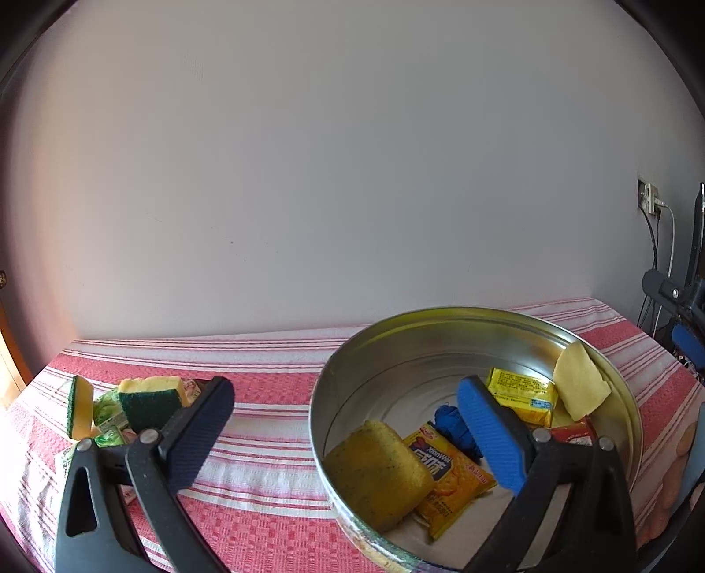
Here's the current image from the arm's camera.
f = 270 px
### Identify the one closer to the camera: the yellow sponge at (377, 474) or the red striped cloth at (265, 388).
The yellow sponge.

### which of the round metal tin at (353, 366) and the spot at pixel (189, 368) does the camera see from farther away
The spot at pixel (189, 368).

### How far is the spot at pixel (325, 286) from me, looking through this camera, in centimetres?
37.5 cm.

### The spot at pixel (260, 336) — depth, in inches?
15.0 in.

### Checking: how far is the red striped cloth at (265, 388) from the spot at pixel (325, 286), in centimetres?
16.4 cm.

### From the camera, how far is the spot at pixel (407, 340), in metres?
0.278 m.

